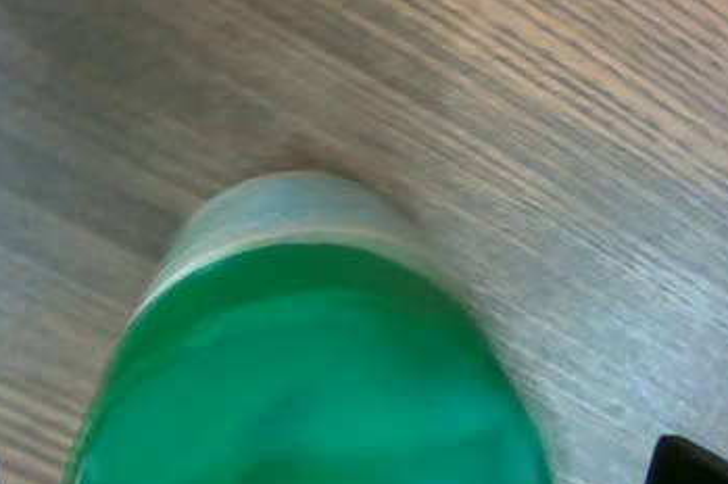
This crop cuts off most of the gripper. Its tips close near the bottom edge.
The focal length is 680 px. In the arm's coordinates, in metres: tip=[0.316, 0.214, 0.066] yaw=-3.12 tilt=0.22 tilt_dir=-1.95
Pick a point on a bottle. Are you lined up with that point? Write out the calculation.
Bottle: at (309, 462)
Going straight down, the gripper lands at: (317, 467)
Gap right in the image ≈ -0.002 m
Gap up in the image ≈ 0.008 m
Image right, in the arm's axes = (cos(yaw), sin(yaw)) = (cos(-3.12), sin(-3.12)) = (-1.000, -0.022)
Image up, in the arm's axes = (-sin(yaw), cos(yaw)) = (0.022, -1.000)
Move = gap right × image right + gap up × image up = -0.002 × (-1.000, -0.022) + 0.008 × (0.022, -1.000) = (0.002, -0.008) m
Goal = tip + move = (0.316, 0.214) + (0.002, -0.008) = (0.318, 0.206) m
Distance to move = √(0.002² + (-0.008)²) = 0.008 m
Lined up (within 0.02 m)? 0.008 < 0.02, so yes
